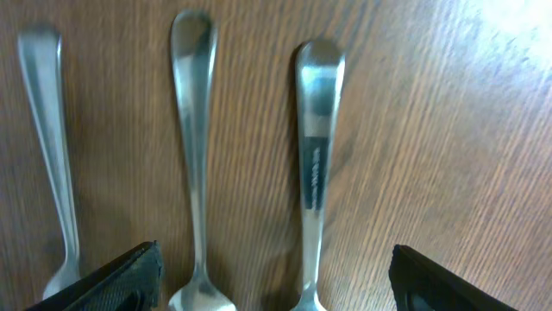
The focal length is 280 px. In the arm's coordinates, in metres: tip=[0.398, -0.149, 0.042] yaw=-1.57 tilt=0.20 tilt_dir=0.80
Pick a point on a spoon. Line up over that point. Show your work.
Spoon: pixel (39, 42)
Going straight down, the gripper lands at: (286, 198)
Offset right in the image ~ -0.113 m
Offset up in the image ~ 0.072 m
Image right, in the arm's axes = (cos(yaw), sin(yaw)) = (cos(-1.57), sin(-1.57)) = (0.001, -1.000)
Image up, in the arm's axes = (-sin(yaw), cos(yaw)) = (1.000, 0.001)
Move = offset right * image right + offset up * image up = -0.113 * (0.001, -1.000) + 0.072 * (1.000, 0.001) = (0.072, 0.113) m
New position = tip + move = (0.398, -0.149) + (0.072, 0.113) = (0.470, -0.036) m
Distance to move = sqrt(0.072**2 + 0.113**2) = 0.134 m
Lined up before the move (within 0.02 m)? 0.134 >= 0.02, so no
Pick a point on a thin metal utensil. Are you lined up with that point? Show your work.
Thin metal utensil: pixel (198, 296)
Going straight down, the gripper lands at: (286, 198)
Offset right in the image ~ -0.048 m
Offset up in the image ~ -0.062 m
Image right, in the arm's axes = (cos(yaw), sin(yaw)) = (cos(-1.57), sin(-1.57)) = (0.001, -1.000)
Image up, in the arm's axes = (-sin(yaw), cos(yaw)) = (1.000, 0.001)
Move = offset right * image right + offset up * image up = -0.048 * (0.001, -1.000) + (-0.062) * (1.000, 0.001) = (-0.062, 0.048) m
New position = tip + move = (0.398, -0.149) + (-0.062, 0.048) = (0.336, -0.101) m
Distance to move = sqrt((-0.062)**2 + 0.048**2) = 0.078 m
Lined up (within 0.02 m)? 0.078 >= 0.02, so no
